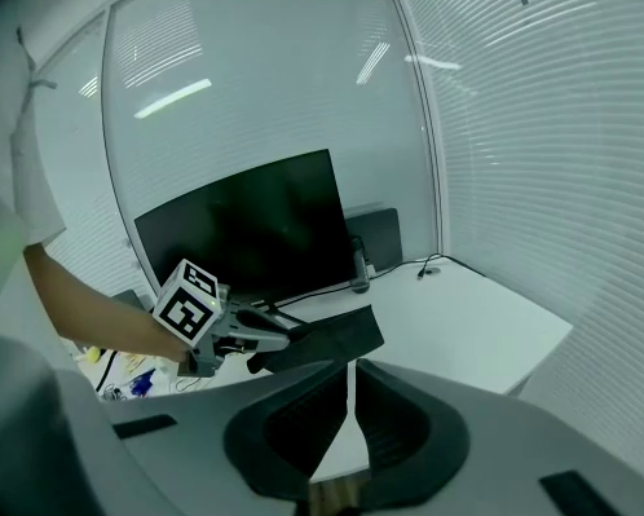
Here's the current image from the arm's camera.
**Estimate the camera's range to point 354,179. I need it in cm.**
Somewhere near 66.0 centimeters.

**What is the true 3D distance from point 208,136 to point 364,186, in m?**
That's roughly 0.556 meters.

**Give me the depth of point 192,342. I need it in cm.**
21.7 centimeters from the camera.

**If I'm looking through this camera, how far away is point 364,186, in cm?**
67.0 centimeters or so.

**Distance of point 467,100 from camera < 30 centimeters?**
No.

